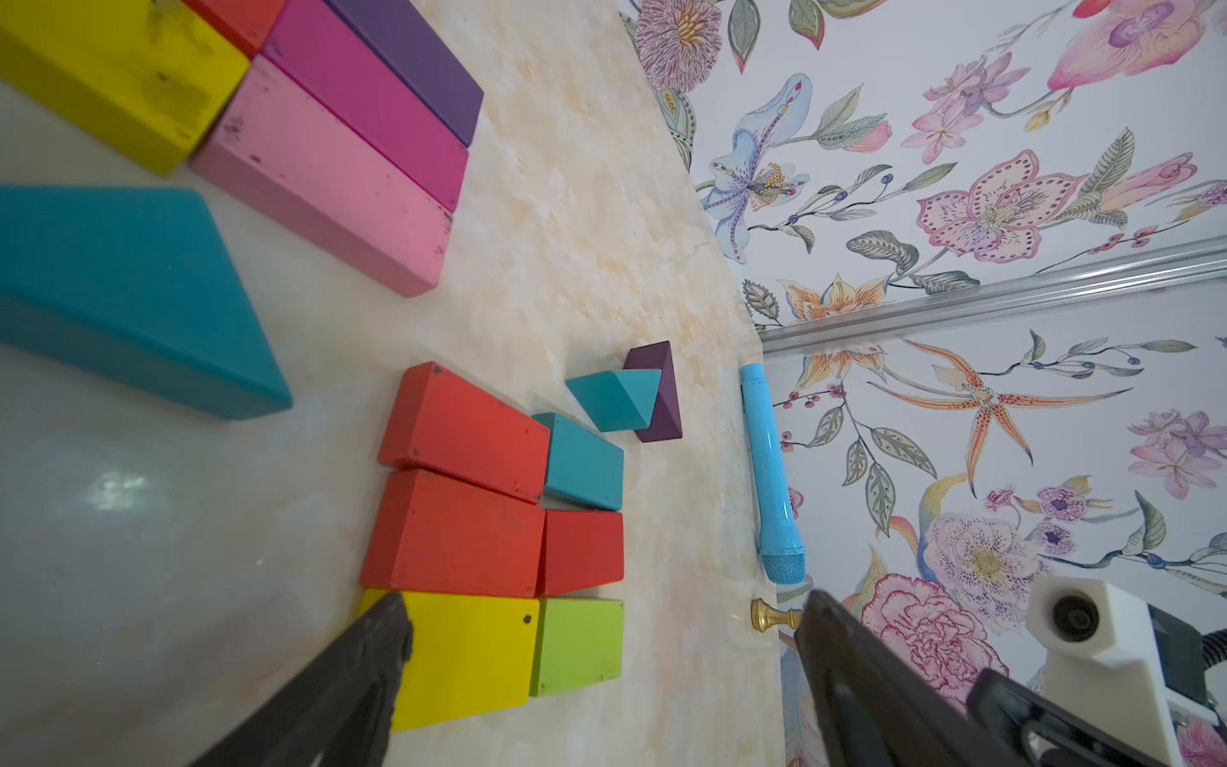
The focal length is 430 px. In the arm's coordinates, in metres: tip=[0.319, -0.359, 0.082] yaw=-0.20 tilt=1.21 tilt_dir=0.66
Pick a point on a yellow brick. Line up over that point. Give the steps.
Yellow brick: pixel (470, 657)
Going straight down, the gripper lands at: (434, 597)
Offset right in the picture ≈ 0.015 m
Offset up in the picture ≈ -0.016 m
Picture right, in the arm's axes = (cos(yaw), sin(yaw)) = (cos(-0.20), sin(-0.20)) = (0.980, -0.199)
Picture up, in the arm's axes = (-sin(yaw), cos(yaw)) = (0.199, 0.980)
Move = offset right × picture right + offset up × picture up = 0.015 × (0.980, -0.199) + (-0.016) × (0.199, 0.980) = (0.012, -0.019) m
Goal = tip + move = (0.319, -0.359) + (0.012, -0.019) = (0.331, -0.378) m
Distance to move = √(0.012² + (-0.019)²) = 0.022 m
Lined up to begin with (within 0.02 m)? 0.022 ≥ 0.02, so no
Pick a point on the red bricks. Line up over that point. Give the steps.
Red bricks: pixel (458, 525)
Going straight down, the gripper lands at: (434, 597)
Offset right in the picture ≈ 0.005 m
Offset up in the picture ≈ 0.018 m
Picture right, in the arm's axes = (cos(yaw), sin(yaw)) = (cos(-0.20), sin(-0.20)) = (0.980, -0.199)
Picture up, in the arm's axes = (-sin(yaw), cos(yaw)) = (0.199, 0.980)
Move = offset right × picture right + offset up × picture up = 0.005 × (0.980, -0.199) + 0.018 × (0.199, 0.980) = (0.008, 0.017) m
Goal = tip + move = (0.319, -0.359) + (0.008, 0.017) = (0.327, -0.342) m
Distance to move = √(0.008² + 0.017²) = 0.019 m
Lined up to begin with (within 0.02 m)? 0.019 < 0.02, so yes
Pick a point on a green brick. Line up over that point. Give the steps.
Green brick: pixel (578, 645)
Going straight down, the gripper lands at: (434, 597)
Offset right in the picture ≈ 0.071 m
Offset up in the picture ≈ -0.024 m
Picture right, in the arm's axes = (cos(yaw), sin(yaw)) = (cos(-0.20), sin(-0.20)) = (0.980, -0.199)
Picture up, in the arm's axes = (-sin(yaw), cos(yaw)) = (0.199, 0.980)
Move = offset right × picture right + offset up × picture up = 0.071 × (0.980, -0.199) + (-0.024) × (0.199, 0.980) = (0.065, -0.038) m
Goal = tip + move = (0.319, -0.359) + (0.065, -0.038) = (0.384, -0.397) m
Distance to move = √(0.065² + (-0.038)²) = 0.075 m
Lined up to begin with (within 0.02 m)? 0.075 ≥ 0.02, so no
